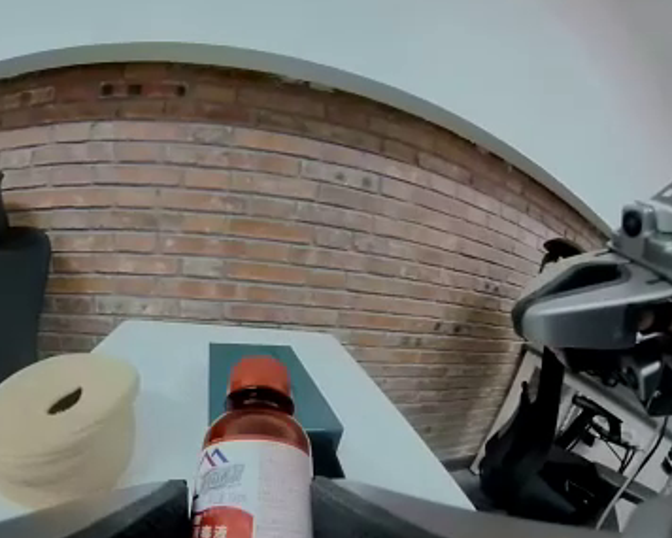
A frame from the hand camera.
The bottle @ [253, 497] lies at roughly 7 cm from the camera.
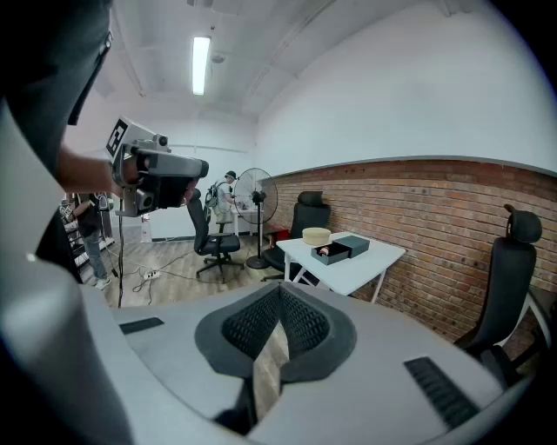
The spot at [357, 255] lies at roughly 73 cm from the camera.
